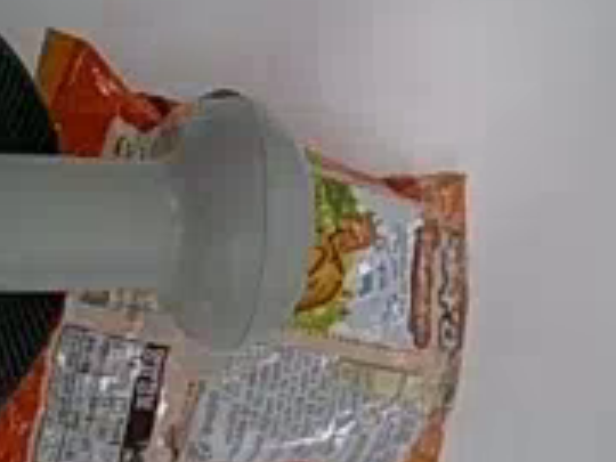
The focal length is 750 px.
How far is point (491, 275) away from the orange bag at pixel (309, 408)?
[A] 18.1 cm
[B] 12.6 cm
A

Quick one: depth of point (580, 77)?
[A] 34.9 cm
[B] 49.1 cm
B

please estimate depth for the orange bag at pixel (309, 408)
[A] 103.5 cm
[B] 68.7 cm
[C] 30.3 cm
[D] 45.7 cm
C

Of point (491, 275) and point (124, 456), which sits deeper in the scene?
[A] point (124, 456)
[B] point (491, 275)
B

